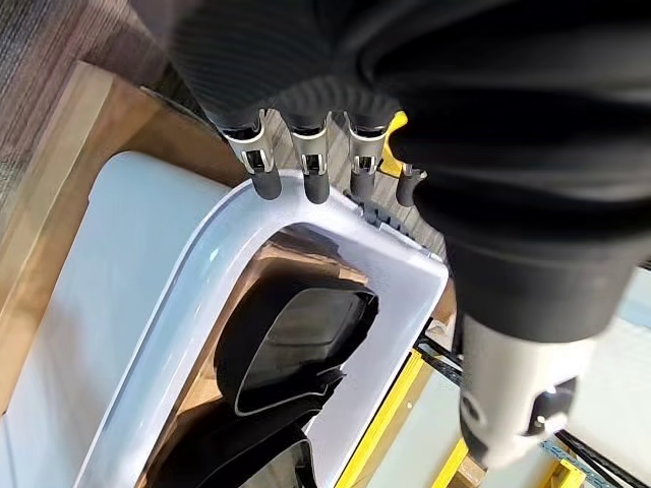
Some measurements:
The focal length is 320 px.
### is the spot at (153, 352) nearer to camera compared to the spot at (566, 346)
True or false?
False.

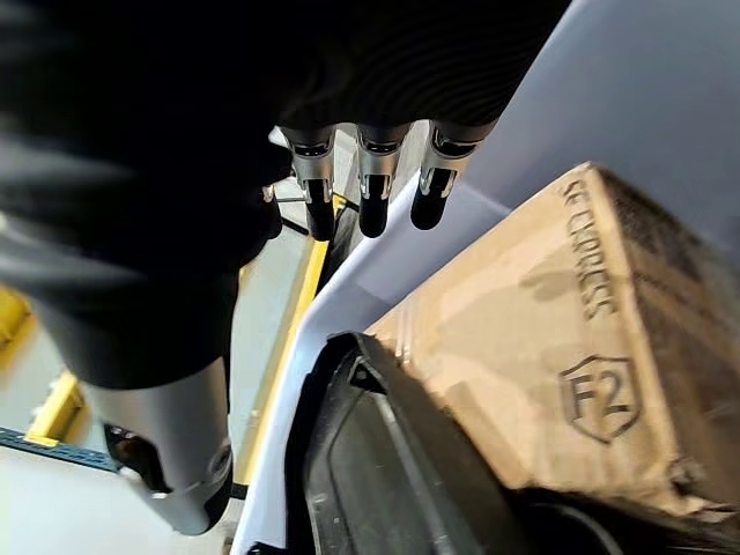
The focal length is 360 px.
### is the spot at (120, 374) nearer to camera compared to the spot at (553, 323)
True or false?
True.

